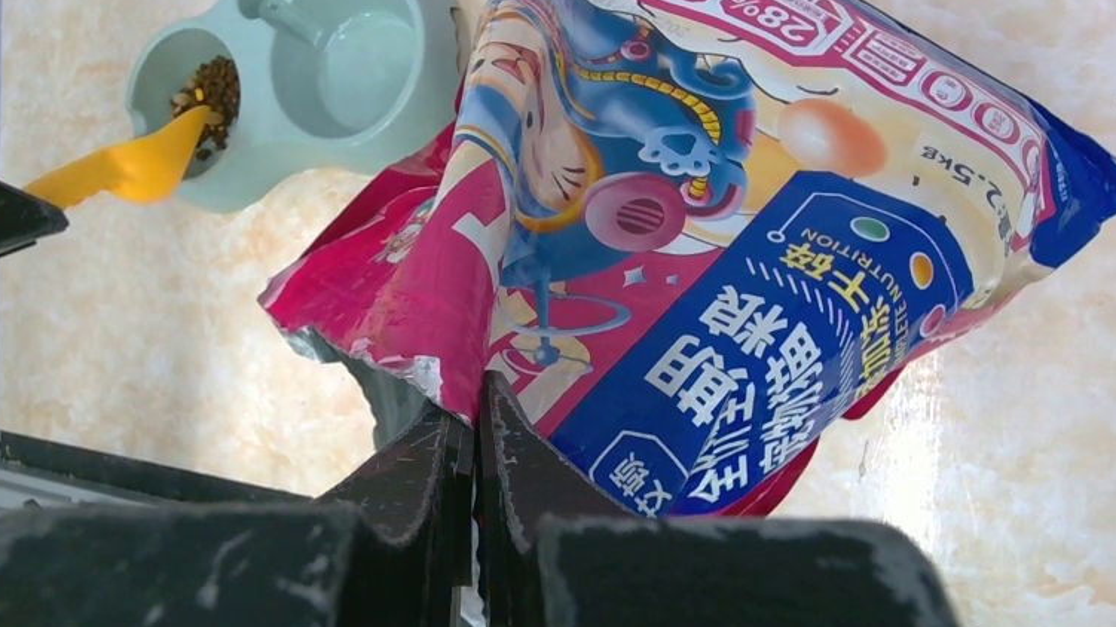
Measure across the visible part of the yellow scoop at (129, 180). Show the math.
Real size ≈ 4.1 cm
Edges: (114, 144), (140, 203)
Size in the image = √((140 - 114)² + (203 - 144)²) = 64 px
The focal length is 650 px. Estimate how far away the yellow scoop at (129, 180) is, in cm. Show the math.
Depth = focal length · real size / size in the image = 650 · 4.1 / 64 = 41.6 cm
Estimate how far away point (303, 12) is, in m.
0.48
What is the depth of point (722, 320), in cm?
17.8
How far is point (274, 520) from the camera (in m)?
0.03
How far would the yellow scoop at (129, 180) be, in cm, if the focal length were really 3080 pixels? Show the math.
Depth = focal length · real size / size in the image = 3080 · 4.1 / 64 = 197.3 cm
